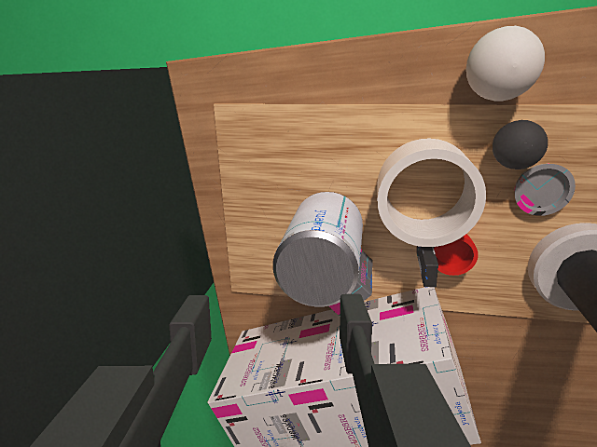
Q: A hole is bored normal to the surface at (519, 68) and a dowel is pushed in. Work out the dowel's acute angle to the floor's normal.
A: around 9°
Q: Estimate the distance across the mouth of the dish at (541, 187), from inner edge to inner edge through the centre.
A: around 4.2 cm
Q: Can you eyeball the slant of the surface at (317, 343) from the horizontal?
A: around 90°
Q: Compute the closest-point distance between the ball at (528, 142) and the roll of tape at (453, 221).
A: around 1.9 cm
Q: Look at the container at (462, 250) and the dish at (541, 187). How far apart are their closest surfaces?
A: around 5.3 cm
